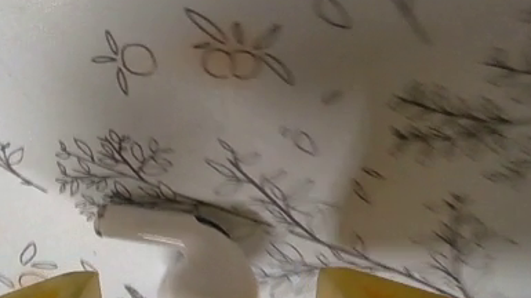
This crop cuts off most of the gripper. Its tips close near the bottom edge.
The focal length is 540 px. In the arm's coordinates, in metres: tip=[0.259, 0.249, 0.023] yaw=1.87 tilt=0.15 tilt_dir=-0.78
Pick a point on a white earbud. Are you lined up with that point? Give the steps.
White earbud: at (196, 258)
Going straight down, the gripper lands at: (214, 258)
Offset right in the picture: about -0.003 m
Offset up in the picture: about 0.000 m
Picture right, in the arm's axes = (cos(yaw), sin(yaw)) = (cos(1.87), sin(1.87)) = (-0.295, 0.956)
Picture up, in the arm's axes = (-sin(yaw), cos(yaw)) = (-0.956, -0.295)
Move = offset right * picture right + offset up * picture up = -0.003 * (-0.295, 0.956) + 0.000 * (-0.956, -0.295) = (0.001, -0.003) m
Target = tip + move = (0.259, 0.249) + (0.001, -0.003) = (0.260, 0.246) m
Length of the move = sqrt(0.001^2 + (-0.003)^2) = 0.003 m
Lined up (within 0.02 m)? 0.003 < 0.02, so yes
